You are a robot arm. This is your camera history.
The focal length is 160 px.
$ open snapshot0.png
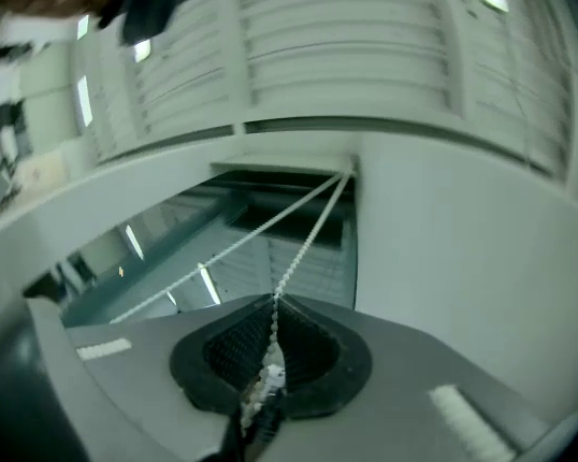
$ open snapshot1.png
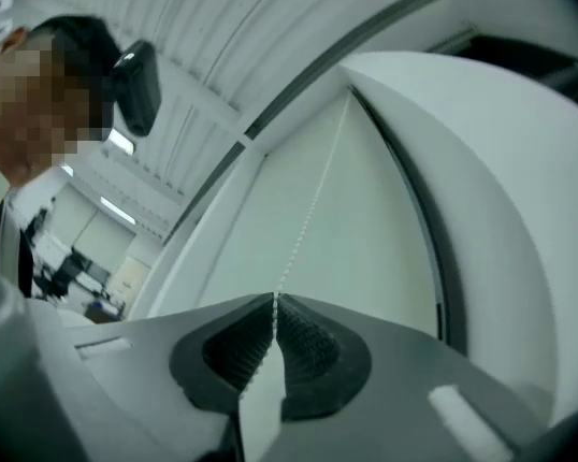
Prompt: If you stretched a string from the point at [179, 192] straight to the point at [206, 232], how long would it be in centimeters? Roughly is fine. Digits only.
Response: 213

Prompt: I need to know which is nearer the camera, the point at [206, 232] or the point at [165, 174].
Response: point at [206, 232]

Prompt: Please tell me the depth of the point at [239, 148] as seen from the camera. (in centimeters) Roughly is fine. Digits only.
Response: 126

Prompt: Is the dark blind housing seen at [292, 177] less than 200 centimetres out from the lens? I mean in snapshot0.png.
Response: Yep.

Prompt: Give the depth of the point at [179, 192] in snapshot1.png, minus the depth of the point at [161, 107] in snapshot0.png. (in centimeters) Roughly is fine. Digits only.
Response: 91

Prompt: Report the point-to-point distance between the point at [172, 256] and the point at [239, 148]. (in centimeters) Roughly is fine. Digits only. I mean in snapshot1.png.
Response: 163

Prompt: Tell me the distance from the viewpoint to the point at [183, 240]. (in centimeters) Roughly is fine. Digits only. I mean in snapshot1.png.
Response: 201

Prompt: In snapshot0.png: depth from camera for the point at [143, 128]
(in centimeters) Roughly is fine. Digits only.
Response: 152

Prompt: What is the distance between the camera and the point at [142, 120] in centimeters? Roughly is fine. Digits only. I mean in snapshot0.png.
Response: 146

